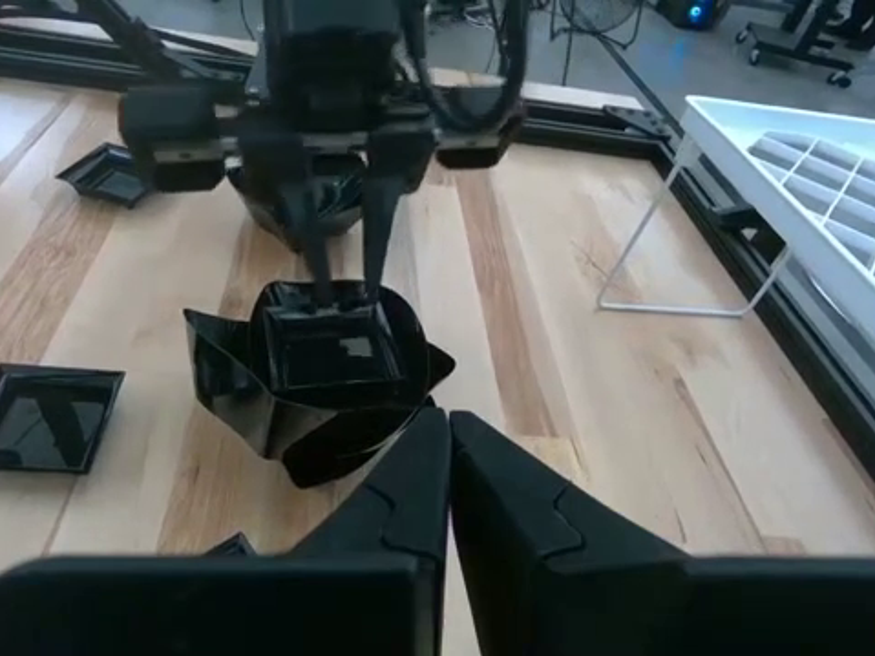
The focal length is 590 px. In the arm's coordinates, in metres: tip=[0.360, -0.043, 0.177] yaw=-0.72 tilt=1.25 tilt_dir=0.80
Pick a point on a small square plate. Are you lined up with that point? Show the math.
Small square plate: at (35, 423)
Spot straight below the gripper: below the picture
Error right in the picture ≈ -0.165 m
Error up in the picture ≈ 0.121 m
Picture right, in the arm's axes = (cos(yaw), sin(yaw)) = (cos(-0.72), sin(-0.72)) = (0.752, -0.659)
Picture up, in the arm's axes = (-sin(yaw), cos(yaw)) = (0.659, 0.752)
Move = error right × picture right + error up × picture up = -0.165 × (0.752, -0.659) + 0.121 × (0.659, 0.752) = (-0.044, 0.200) m
Goal = tip + move = (0.360, -0.043) + (-0.044, 0.200) = (0.316, 0.157) m
Distance to move = √((-0.044)² + 0.200²) = 0.205 m
Lined up (within 0.02 m)? 0.205 ≥ 0.02, so no
